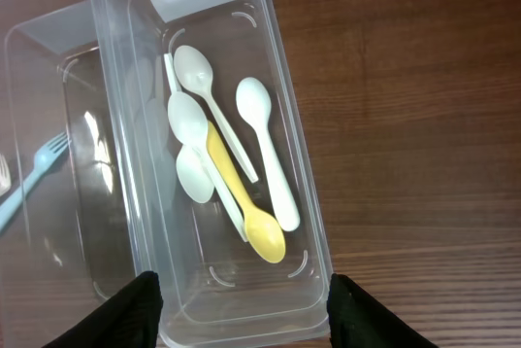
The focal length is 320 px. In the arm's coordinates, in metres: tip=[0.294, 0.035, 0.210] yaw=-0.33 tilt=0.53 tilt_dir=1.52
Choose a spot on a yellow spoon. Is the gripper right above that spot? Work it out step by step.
Yellow spoon: at (262, 229)
Spot straight below the gripper: (278, 226)
Gap right in the picture ≈ -0.015 m
Gap up in the picture ≈ -0.003 m
Picture right, in the arm's axes = (cos(yaw), sin(yaw)) = (cos(-0.33), sin(-0.33)) = (0.946, -0.324)
Picture up, in the arm's axes = (-sin(yaw), cos(yaw)) = (0.324, 0.946)
Move = gap right × picture right + gap up × picture up = -0.015 × (0.946, -0.324) + (-0.003) × (0.324, 0.946) = (-0.015, 0.002) m
Target = tip + move = (0.294, 0.035) + (-0.015, 0.002) = (0.279, 0.037) m
Length of the move = √((-0.015)² + 0.002²) = 0.015 m
Lined up (within 0.02 m)? 0.015 < 0.02, so yes
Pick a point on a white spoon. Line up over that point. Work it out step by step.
White spoon: at (251, 94)
Spot straight below the gripper: (278, 226)
Gap right in the picture ≈ -0.025 m
Gap up in the picture ≈ 0.127 m
Picture right, in the arm's axes = (cos(yaw), sin(yaw)) = (cos(-0.33), sin(-0.33)) = (0.946, -0.324)
Picture up, in the arm's axes = (-sin(yaw), cos(yaw)) = (0.324, 0.946)
Move = gap right × picture right + gap up × picture up = -0.025 × (0.946, -0.324) + 0.127 × (0.324, 0.946) = (0.017, 0.128) m
Target = tip + move = (0.294, 0.035) + (0.017, 0.128) = (0.311, 0.163) m
Length of the move = √(0.017² + 0.128²) = 0.129 m
Lined up before moving (within 0.02 m)? 0.129 ≥ 0.02, so no
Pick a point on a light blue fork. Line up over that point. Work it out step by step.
Light blue fork: at (48, 153)
Spot straight below the gripper: (278, 226)
Gap right in the picture ≈ -0.268 m
Gap up in the picture ≈ 0.076 m
Picture right, in the arm's axes = (cos(yaw), sin(yaw)) = (cos(-0.33), sin(-0.33)) = (0.946, -0.324)
Picture up, in the arm's axes = (-sin(yaw), cos(yaw)) = (0.324, 0.946)
Move = gap right × picture right + gap up × picture up = -0.268 × (0.946, -0.324) + 0.076 × (0.324, 0.946) = (-0.229, 0.159) m
Target = tip + move = (0.294, 0.035) + (-0.229, 0.159) = (0.065, 0.194) m
Length of the move = √((-0.229)² + 0.159²) = 0.279 m
Lined up before moving (within 0.02 m)? 0.279 ≥ 0.02, so no
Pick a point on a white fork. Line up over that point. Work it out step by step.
White fork: at (1, 179)
Spot straight below the gripper: (278, 226)
Gap right in the picture ≈ -0.333 m
Gap up in the picture ≈ 0.046 m
Picture right, in the arm's axes = (cos(yaw), sin(yaw)) = (cos(-0.33), sin(-0.33)) = (0.946, -0.324)
Picture up, in the arm's axes = (-sin(yaw), cos(yaw)) = (0.324, 0.946)
Move = gap right × picture right + gap up × picture up = -0.333 × (0.946, -0.324) + 0.046 × (0.324, 0.946) = (-0.300, 0.151) m
Target = tip + move = (0.294, 0.035) + (-0.300, 0.151) = (-0.006, 0.186) m
Length of the move = √((-0.300)² + 0.151²) = 0.336 m
Lined up before moving (within 0.02 m)? 0.336 ≥ 0.02, so no
